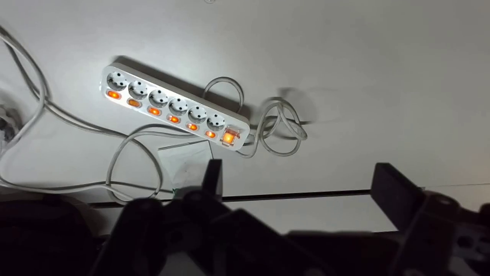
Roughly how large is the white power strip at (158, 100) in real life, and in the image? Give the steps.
Physical size ≈ 31.2 cm
Edge pixels: (101, 76), (246, 137)
Apparent size = √((246 - 101)² + (137 - 76)²) = 157 px
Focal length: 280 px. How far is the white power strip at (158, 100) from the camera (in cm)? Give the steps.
Distance = focal length · physical size / apparent size = 280 · 31.2 / 157 = 55.6 cm
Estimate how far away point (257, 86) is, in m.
0.617
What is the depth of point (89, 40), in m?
0.547
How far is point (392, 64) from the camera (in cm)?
61.8
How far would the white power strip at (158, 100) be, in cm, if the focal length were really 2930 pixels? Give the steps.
Distance = focal length · physical size / apparent size = 2930 · 31.2 / 157 = 582.3 cm
